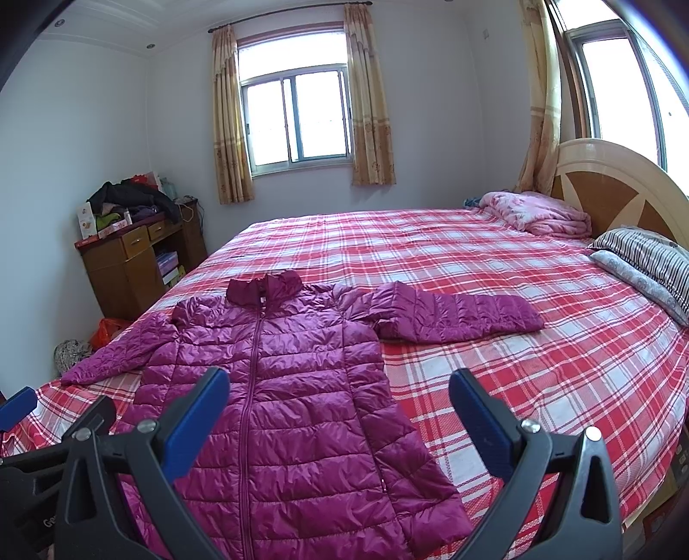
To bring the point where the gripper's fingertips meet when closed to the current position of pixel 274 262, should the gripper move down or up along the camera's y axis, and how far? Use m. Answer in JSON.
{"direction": "up", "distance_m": 0.135}

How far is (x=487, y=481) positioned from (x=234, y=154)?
8.091ft

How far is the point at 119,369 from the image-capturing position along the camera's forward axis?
1.155 feet

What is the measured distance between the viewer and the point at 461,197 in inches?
84.57

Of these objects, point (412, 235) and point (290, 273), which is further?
point (412, 235)

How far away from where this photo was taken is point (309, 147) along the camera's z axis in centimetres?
210.5

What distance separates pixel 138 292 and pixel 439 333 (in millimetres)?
1809

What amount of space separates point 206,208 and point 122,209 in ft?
3.132

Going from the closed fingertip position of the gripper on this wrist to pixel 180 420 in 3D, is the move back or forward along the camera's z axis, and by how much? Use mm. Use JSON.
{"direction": "back", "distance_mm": 58}

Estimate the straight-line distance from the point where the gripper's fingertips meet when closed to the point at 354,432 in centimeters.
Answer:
16.8

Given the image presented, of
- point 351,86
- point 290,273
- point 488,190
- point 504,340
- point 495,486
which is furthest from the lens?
point 488,190

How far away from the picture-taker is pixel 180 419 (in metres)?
0.071

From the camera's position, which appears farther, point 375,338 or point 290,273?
point 290,273

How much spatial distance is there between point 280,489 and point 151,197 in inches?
85.09

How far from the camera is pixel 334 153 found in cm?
212.7

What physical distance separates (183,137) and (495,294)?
273.2 centimetres

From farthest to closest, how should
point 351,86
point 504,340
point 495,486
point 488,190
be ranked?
point 488,190 → point 351,86 → point 504,340 → point 495,486

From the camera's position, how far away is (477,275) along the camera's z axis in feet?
2.020

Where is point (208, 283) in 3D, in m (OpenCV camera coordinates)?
(-0.396, -0.029, 0.732)

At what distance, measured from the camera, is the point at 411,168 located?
6.747 ft

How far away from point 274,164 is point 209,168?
24.72 inches

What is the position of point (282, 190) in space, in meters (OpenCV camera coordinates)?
(-0.493, -0.921, 2.196)

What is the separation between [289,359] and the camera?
1.217 ft

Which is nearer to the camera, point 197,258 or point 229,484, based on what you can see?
point 229,484

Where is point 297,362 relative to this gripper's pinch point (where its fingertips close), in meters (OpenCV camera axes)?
(-0.058, 0.064, 0.231)

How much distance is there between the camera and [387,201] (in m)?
2.220

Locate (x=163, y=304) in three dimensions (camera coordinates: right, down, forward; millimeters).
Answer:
(-504, 34, 635)
